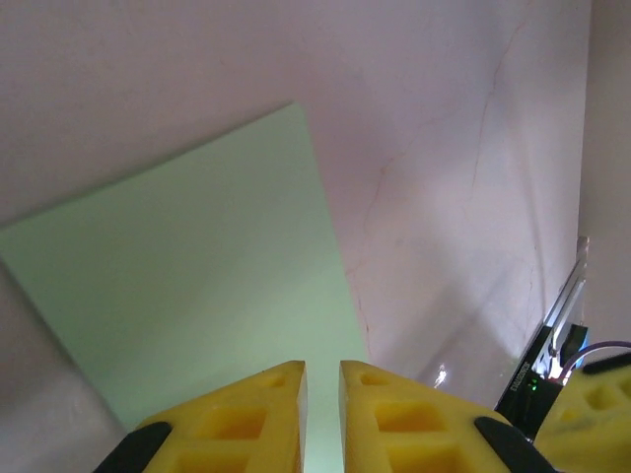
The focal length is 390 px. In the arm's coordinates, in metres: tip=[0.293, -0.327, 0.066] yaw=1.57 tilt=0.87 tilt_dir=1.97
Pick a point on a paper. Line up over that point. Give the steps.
Paper: at (191, 276)
Spot straight below the gripper: (215, 331)
Error right in the image ≈ -0.008 m
Error up in the image ≈ 0.020 m
Image right, in the arm's axes = (cos(yaw), sin(yaw)) = (cos(1.57), sin(1.57)) = (0.001, 1.000)
Image up, in the arm's axes = (-sin(yaw), cos(yaw)) = (-1.000, 0.001)
Move = error right × image right + error up × image up = -0.008 × (0.001, 1.000) + 0.020 × (-1.000, 0.001) = (-0.020, -0.008) m
Target = tip + move = (0.293, -0.327) + (-0.020, -0.008) = (0.273, -0.335) m
Length of the move = √((-0.020)² + (-0.008)²) = 0.022 m
Lined up before the move (within 0.02 m)? 0.022 ≥ 0.02, so no
